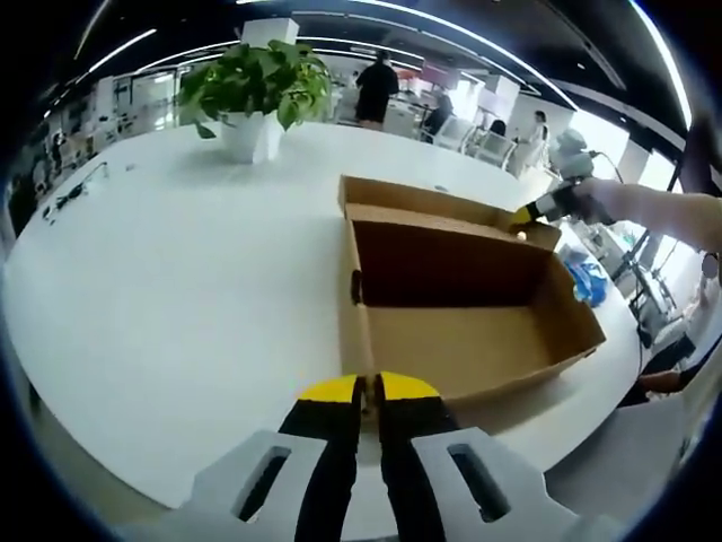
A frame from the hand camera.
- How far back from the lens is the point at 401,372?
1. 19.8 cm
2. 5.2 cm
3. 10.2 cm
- 1.
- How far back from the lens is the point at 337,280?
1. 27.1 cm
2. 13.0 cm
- 1.
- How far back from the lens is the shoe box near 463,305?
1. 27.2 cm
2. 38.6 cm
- 1.
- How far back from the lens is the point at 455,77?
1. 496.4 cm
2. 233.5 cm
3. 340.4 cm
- 2.
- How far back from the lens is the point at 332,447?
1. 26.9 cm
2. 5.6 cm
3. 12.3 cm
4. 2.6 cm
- 2.
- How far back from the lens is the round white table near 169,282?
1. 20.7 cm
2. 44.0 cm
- 1.
